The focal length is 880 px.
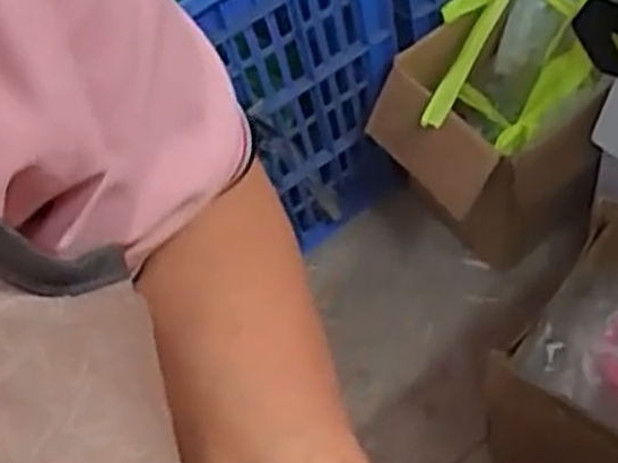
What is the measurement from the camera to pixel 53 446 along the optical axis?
0.707ft

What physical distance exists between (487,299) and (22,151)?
106.4 centimetres

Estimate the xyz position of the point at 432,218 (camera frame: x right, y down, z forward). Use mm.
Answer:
(189, -18, 1294)

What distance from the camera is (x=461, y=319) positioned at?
1225mm

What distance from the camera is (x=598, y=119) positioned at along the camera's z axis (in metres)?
1.031

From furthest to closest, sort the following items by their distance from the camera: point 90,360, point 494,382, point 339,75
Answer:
1. point 339,75
2. point 494,382
3. point 90,360

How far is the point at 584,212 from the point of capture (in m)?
1.142

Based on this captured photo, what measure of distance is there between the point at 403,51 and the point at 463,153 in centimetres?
16.6

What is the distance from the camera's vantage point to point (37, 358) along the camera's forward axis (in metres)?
0.202

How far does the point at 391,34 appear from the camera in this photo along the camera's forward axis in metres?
1.127

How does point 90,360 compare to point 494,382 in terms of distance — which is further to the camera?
point 494,382

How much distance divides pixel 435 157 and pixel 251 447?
843 millimetres

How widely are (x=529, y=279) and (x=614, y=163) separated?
24.7 cm

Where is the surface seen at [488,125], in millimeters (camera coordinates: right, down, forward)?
(256, -146, 1216)

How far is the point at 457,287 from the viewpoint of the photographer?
49.34 inches

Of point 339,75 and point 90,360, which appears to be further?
point 339,75

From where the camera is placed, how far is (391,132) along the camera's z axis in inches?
44.22

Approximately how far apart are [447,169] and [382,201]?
237mm

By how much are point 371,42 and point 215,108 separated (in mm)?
835

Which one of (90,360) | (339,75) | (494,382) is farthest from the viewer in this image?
(339,75)

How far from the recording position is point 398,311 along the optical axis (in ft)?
4.284

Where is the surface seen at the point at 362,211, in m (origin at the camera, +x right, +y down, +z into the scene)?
(0.088, -0.028, 1.334)
